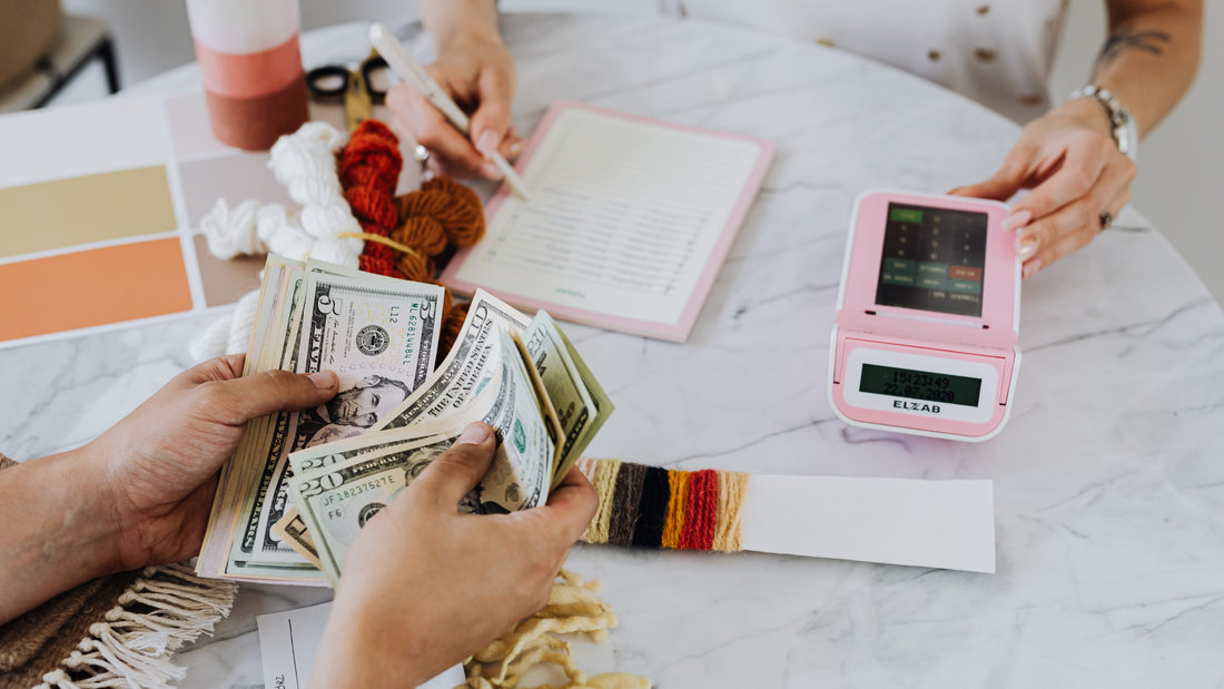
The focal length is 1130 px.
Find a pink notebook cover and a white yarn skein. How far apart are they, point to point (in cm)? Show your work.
Pink notebook cover: pixel (609, 320), depth ≈ 61.9 cm
White yarn skein: pixel (282, 228), depth ≈ 61.4 cm
Offset across the image ≈ 18.5 cm
Depth offset = 61.9 − 61.4 = 0.5 cm
Distance = √(offset across the image² + depth offset²) = √(18.5² + 0.5²) = 18.5 cm
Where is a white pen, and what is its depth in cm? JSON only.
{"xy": [436, 96], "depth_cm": 66.9}
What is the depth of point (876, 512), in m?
0.53
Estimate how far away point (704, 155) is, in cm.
71.5
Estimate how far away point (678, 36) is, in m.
0.80
